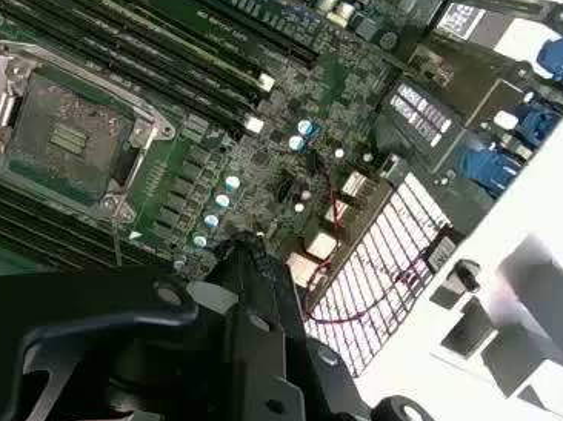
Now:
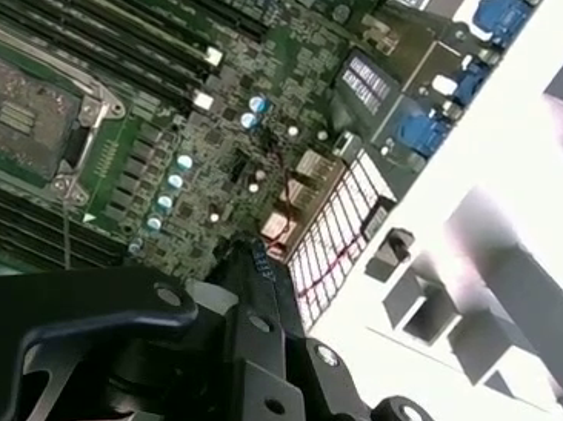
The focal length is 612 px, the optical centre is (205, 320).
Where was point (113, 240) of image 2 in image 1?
[158, 256]
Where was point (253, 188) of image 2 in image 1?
[298, 207]
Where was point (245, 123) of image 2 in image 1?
[292, 145]
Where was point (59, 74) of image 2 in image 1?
[112, 97]
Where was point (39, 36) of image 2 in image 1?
[94, 61]
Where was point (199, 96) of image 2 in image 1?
[250, 120]
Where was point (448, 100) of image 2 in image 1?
[508, 134]
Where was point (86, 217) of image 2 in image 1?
[133, 234]
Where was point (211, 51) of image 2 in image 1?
[264, 77]
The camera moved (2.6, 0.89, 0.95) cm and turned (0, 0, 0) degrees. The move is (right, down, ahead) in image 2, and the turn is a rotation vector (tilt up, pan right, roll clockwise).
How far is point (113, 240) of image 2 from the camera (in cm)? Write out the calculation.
Match in image 1: (158, 256)
Lens distortion: small
With the camera's turn undone = (158, 256) rotated by (0, 0, 0) degrees = (158, 256)
Shift in x = 158 - 113 = 45 px
Pixels from centre = 158 - 205 = -47 px
Depth = (focal length × move right - pixels from centre × move ahead) / shift = (612 × 2.6 - (-47) × 0.95) / 45 = (1591.2 - (-44.65)) / 45 = 1635.85 / 45 = 36.4 cm
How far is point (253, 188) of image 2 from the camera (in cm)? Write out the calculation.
Match in image 1: (298, 207)
Lens distortion: small
With the camera's turn undone = (298, 207) rotated by (0, 0, 0) degrees = (298, 207)
Shift in x = 298 - 253 = 45 px
Pixels from centre = 298 - 205 = 93 px
Depth = (focal length × move right - pixels from centre × move ahead) / shift = (612 × 2.6 - 93 × 0.95) / 45 = (1591.2 - 88.35) / 45 = 1502.85 / 45 = 33.4 cm
